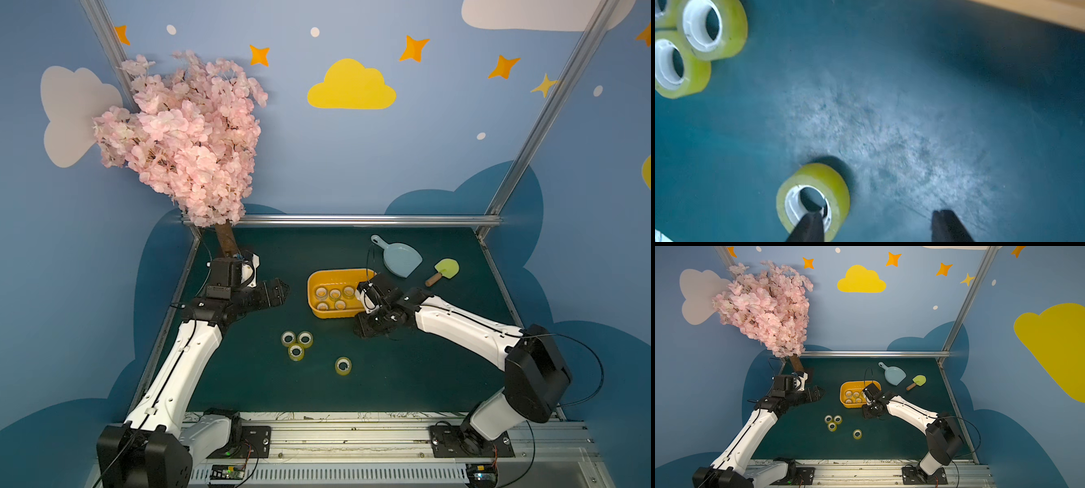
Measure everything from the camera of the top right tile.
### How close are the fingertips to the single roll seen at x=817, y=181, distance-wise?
approx. 10.0 centimetres

